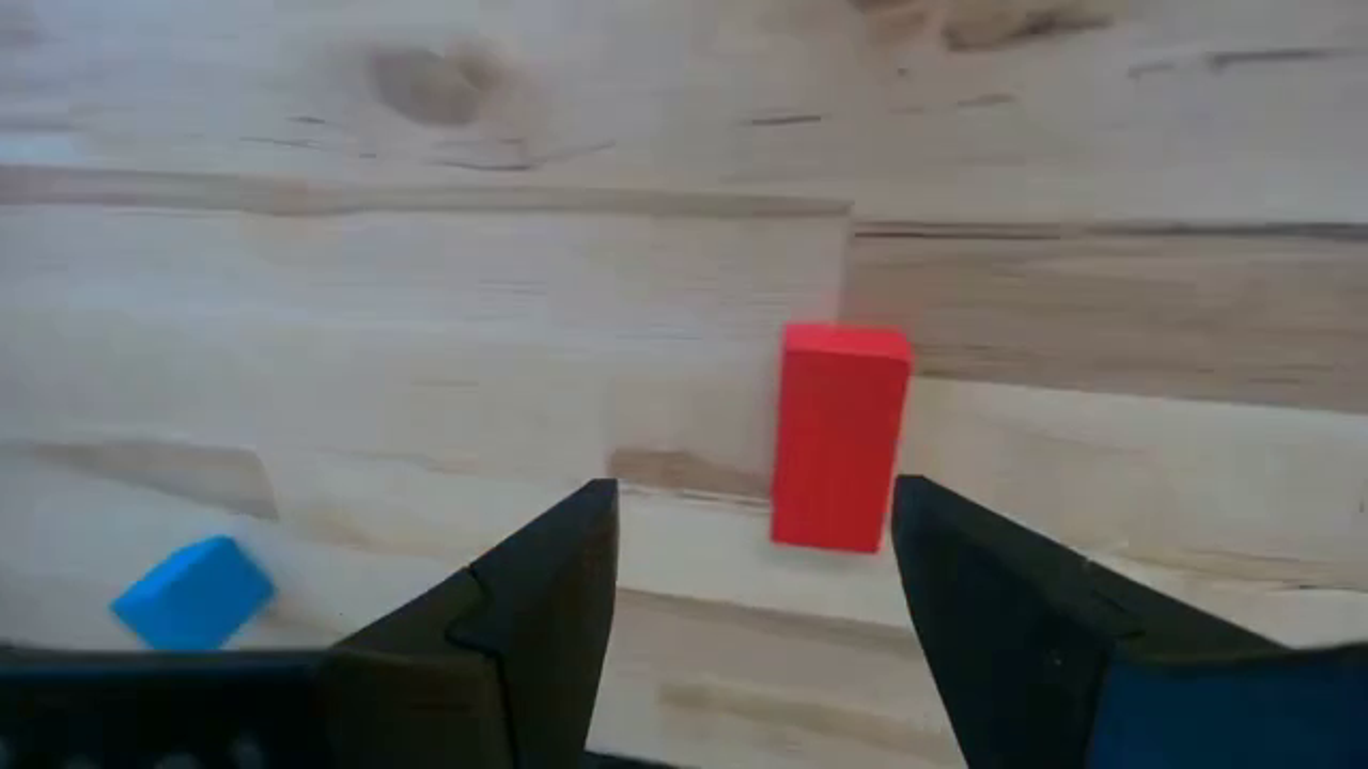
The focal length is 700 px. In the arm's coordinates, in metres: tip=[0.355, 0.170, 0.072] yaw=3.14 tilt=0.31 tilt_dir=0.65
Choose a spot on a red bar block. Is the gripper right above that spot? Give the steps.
Red bar block: at (847, 364)
Where the gripper would land: (808, 332)
Offset right in the image ≈ 0.010 m
Offset up in the image ≈ -0.004 m
Image right, in the arm's axes = (cos(yaw), sin(yaw)) = (cos(3.14), sin(3.14)) = (-1.000, 0.002)
Image up, in the arm's axes = (-sin(yaw), cos(yaw)) = (-0.002, -1.000)
Move = offset right × image right + offset up × image up = 0.010 × (-1.000, 0.002) + (-0.004) × (-0.002, -1.000) = (-0.010, 0.004) m
New position = tip + move = (0.355, 0.170) + (-0.010, 0.004) = (0.345, 0.174) m
Length of the move = √((-0.010)² + 0.004²) = 0.011 m
Lined up (within 0.02 m)? 0.011 < 0.02, so yes
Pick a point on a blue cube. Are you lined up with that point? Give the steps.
Blue cube: at (206, 588)
Where the gripper would land: (808, 332)
Offset right in the image ≈ -0.205 m
Offset up in the image ≈ -0.118 m
Image right, in the arm's axes = (cos(yaw), sin(yaw)) = (cos(3.14), sin(3.14)) = (-1.000, 0.002)
Image up, in the arm's axes = (-sin(yaw), cos(yaw)) = (-0.002, -1.000)
Move = offset right × image right + offset up × image up = -0.205 × (-1.000, 0.002) + (-0.118) × (-0.002, -1.000) = (0.205, 0.118) m
New position = tip + move = (0.355, 0.170) + (0.205, 0.118) = (0.560, 0.288) m
Length of the move = √(0.205² + 0.118²) = 0.237 m
Lined up (within 0.02 m)? 0.237 ≥ 0.02, so no
